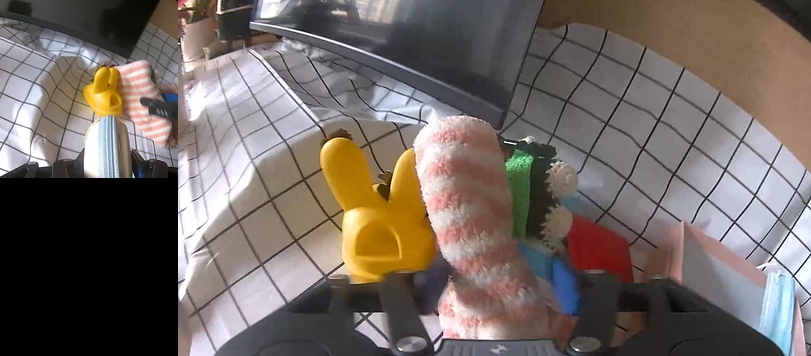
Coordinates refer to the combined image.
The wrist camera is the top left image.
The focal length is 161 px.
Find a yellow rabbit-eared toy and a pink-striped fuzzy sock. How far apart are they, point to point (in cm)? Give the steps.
Yellow rabbit-eared toy: pixel (104, 92), depth ≈ 31.7 cm
Pink-striped fuzzy sock: pixel (135, 89), depth ≈ 33.5 cm
Offset in the image plane ≈ 6.7 cm
Depth offset = 33.5 - 31.7 = 1.8 cm
Straight-line distance = sqrt(offset in the image plane^2 + depth offset^2) = sqrt(6.7^2 + 1.8^2) = 6.9 cm
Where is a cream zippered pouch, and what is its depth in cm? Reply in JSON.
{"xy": [108, 155], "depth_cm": 9.6}
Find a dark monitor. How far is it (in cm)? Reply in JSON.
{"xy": [76, 4], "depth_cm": 30.0}
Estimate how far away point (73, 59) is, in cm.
37.3
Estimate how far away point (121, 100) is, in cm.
32.4
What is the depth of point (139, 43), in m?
0.459
